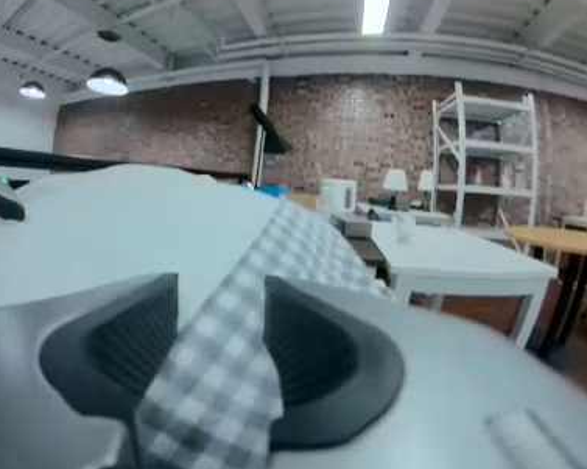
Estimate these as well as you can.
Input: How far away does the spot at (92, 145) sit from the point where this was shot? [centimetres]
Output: 344.2 centimetres
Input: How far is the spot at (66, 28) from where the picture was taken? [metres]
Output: 1.461 metres
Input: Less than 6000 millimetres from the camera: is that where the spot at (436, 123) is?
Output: yes
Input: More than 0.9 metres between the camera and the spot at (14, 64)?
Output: yes
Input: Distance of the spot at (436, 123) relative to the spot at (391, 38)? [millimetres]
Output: 1079 millimetres
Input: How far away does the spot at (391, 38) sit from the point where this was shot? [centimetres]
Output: 202.8 centimetres
